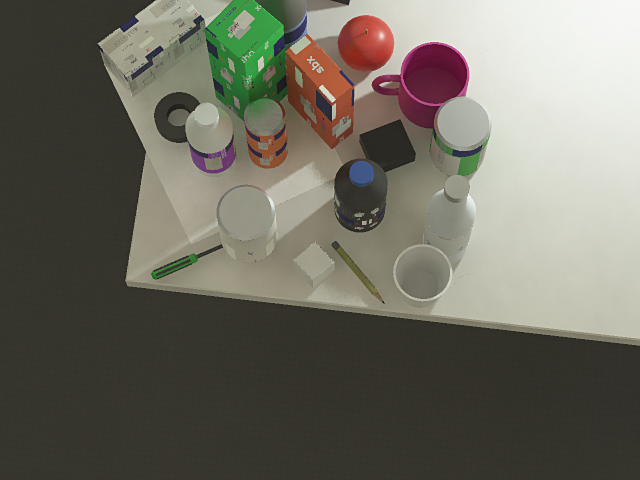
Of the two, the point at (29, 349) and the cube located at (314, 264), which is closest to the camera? The cube located at (314, 264) is nearer.
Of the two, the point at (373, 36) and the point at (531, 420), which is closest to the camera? The point at (373, 36) is nearer.
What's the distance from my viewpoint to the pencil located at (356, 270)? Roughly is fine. Depth: 2.2 m.
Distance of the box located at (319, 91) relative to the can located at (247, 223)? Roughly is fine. I'd say 0.2 m.
